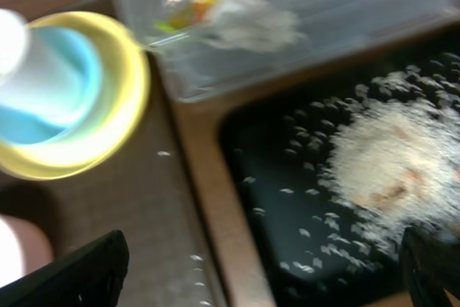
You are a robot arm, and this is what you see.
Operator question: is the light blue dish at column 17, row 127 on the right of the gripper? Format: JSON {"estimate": false}
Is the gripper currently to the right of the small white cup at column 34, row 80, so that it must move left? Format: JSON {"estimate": true}
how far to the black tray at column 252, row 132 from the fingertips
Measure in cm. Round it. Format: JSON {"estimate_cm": 19}
